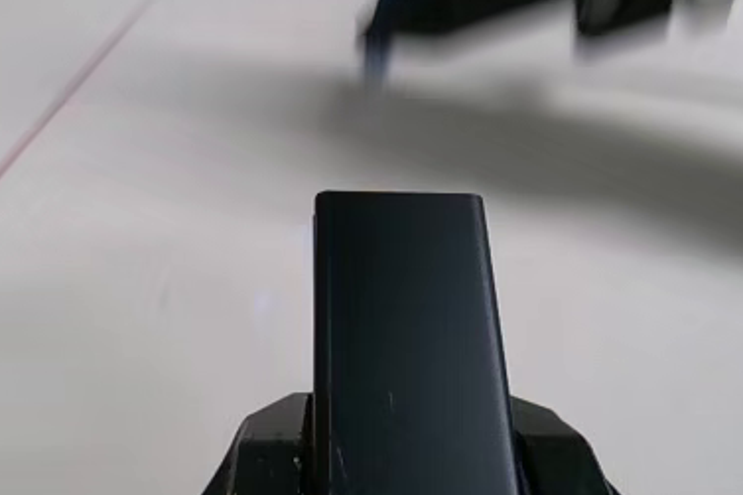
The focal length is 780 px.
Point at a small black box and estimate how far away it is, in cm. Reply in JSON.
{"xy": [406, 391], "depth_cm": 7.6}
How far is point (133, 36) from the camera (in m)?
0.320
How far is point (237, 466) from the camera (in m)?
0.075
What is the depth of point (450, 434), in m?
0.073
